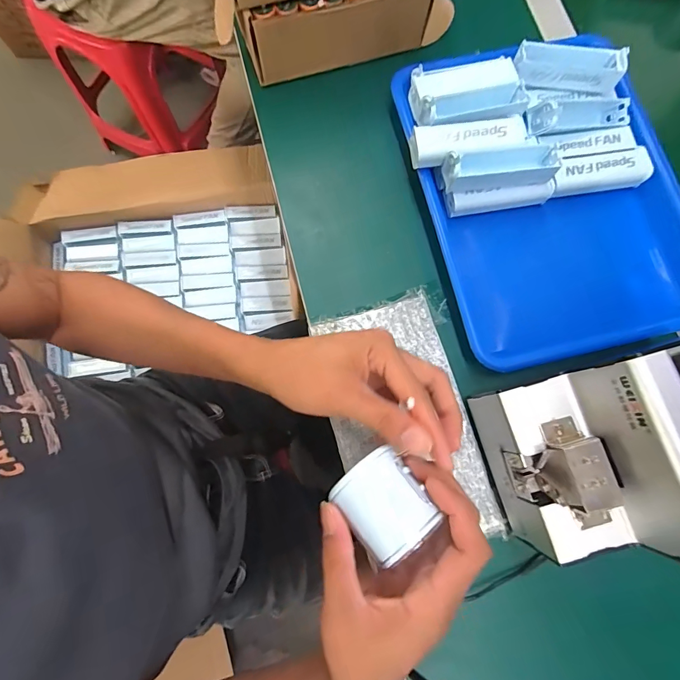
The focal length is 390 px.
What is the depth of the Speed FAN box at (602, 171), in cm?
39.6
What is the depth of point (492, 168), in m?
0.354
